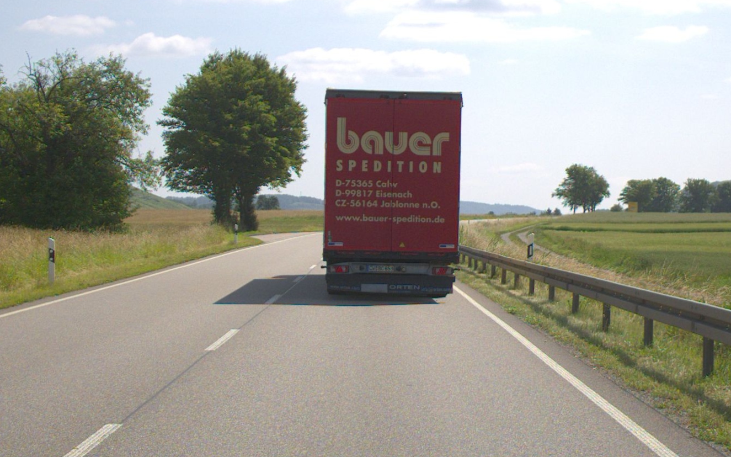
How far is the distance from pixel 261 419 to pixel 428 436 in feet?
4.91

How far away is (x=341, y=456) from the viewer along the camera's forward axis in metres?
12.1

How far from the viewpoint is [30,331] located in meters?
24.8

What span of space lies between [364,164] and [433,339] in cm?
1068

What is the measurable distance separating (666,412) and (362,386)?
124 inches

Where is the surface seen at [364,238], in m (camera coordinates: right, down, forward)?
(-0.02, 0.18, 34.57)

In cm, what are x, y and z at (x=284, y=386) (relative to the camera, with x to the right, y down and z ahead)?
(-72, 141, 1702)

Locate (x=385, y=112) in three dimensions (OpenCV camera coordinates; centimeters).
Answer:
(36, -210, 3453)

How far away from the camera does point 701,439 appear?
13303mm

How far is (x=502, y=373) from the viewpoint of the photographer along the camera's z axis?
1892cm

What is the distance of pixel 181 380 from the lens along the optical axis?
688 inches

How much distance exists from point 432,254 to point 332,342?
11648mm

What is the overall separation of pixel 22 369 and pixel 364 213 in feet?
54.1

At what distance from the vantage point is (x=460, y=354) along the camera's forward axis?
843 inches

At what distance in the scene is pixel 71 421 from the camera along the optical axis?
14.0 metres

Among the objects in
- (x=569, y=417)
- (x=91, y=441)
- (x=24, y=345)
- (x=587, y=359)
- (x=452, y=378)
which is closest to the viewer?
(x=91, y=441)

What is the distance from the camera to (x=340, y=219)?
34.1 meters

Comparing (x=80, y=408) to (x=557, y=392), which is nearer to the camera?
(x=80, y=408)

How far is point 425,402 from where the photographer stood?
51.7 feet

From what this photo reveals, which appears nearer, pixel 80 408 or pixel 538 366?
pixel 80 408

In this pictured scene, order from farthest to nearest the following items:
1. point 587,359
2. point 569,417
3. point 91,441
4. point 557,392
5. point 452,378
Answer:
point 587,359 > point 452,378 > point 557,392 > point 569,417 > point 91,441

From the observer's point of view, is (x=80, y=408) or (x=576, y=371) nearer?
(x=80, y=408)

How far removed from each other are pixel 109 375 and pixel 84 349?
11.8 ft
